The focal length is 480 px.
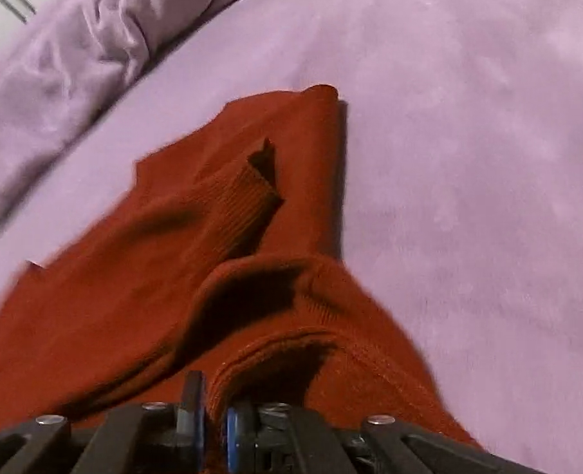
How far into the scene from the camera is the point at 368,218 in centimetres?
24.9

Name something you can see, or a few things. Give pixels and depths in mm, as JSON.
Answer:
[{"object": "ribbed cuff", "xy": [246, 202], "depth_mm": 262}]

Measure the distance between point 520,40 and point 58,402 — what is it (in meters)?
0.37

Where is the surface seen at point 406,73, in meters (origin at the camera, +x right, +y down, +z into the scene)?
(0.077, -0.106, 0.295)

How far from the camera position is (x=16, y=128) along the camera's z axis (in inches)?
24.12

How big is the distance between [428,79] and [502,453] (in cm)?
21.7

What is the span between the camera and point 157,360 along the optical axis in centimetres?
25.5

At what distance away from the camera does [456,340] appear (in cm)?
18.3

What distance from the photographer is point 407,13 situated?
330mm

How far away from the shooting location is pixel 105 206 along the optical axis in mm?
436

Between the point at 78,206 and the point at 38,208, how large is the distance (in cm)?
12.7

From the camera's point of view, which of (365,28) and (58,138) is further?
(58,138)

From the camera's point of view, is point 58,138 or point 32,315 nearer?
point 32,315

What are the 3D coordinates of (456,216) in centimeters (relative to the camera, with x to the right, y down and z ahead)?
(7.9, -1.0, 21.8)

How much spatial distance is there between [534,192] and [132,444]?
0.638 feet

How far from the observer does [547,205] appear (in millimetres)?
190

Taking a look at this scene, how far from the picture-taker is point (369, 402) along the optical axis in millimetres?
141

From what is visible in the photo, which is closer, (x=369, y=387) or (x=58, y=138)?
(x=369, y=387)
